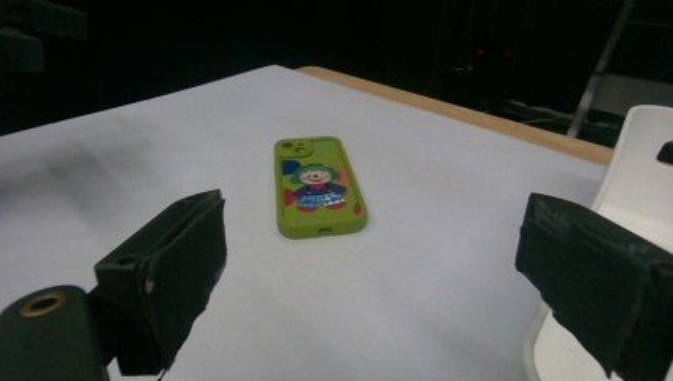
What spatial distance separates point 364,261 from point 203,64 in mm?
1151

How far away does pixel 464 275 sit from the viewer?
0.25m

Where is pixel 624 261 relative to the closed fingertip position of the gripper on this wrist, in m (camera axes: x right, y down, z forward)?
(0.043, 0.004, -0.051)

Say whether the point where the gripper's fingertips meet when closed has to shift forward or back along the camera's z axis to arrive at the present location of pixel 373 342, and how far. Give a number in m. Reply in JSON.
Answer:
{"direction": "forward", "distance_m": 0.096}

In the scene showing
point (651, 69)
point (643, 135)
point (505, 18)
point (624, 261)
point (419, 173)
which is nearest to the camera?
point (624, 261)

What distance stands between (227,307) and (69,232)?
169 mm

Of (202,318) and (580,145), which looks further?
(580,145)

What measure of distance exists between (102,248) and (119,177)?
110mm

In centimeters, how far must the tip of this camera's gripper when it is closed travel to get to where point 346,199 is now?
19.3

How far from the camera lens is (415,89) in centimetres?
161.6

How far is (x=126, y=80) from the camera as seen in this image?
1.00 metres

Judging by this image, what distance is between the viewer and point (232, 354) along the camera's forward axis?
0.20m

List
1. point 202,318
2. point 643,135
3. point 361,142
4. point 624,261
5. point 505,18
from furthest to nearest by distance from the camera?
point 505,18 → point 361,142 → point 643,135 → point 202,318 → point 624,261

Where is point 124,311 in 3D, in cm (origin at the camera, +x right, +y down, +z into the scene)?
(-3.7, 2.1, 6.0)

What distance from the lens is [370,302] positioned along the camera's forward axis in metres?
0.23

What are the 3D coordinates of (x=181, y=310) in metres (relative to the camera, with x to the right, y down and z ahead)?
(-0.031, 0.024, 0.069)

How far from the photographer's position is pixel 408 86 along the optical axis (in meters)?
1.62

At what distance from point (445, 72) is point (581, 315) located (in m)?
1.68

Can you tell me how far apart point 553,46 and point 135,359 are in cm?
226.9

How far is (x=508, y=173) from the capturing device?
356mm

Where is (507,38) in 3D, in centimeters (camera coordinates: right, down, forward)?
(89.3, -78.8, 177.5)

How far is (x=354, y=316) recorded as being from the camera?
223 mm

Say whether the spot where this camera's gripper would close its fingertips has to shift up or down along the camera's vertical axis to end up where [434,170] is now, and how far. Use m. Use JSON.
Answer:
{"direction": "up", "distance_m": 0.029}

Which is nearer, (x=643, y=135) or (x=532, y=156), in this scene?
(x=643, y=135)

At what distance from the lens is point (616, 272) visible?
63 millimetres

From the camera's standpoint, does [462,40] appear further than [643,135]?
Yes

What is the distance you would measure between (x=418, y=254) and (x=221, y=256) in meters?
0.20
